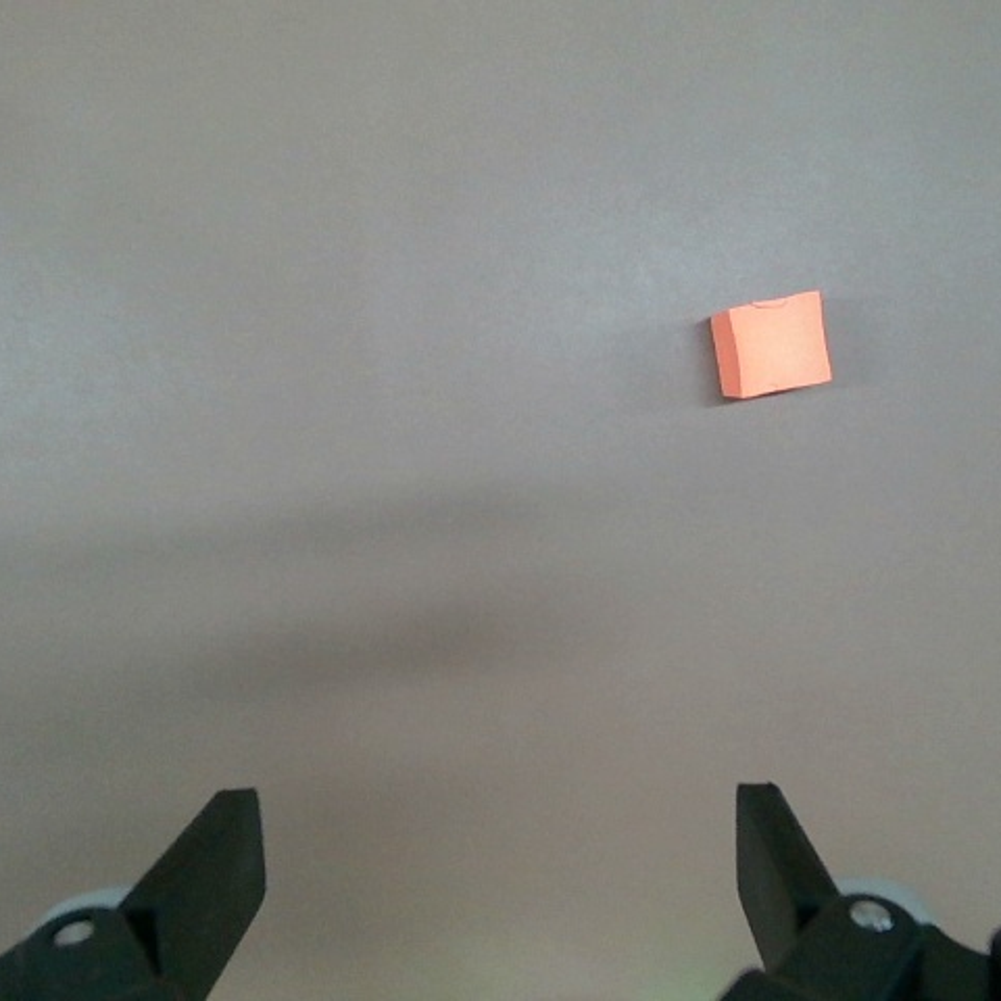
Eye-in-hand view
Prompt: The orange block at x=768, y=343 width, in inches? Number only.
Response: 2.8

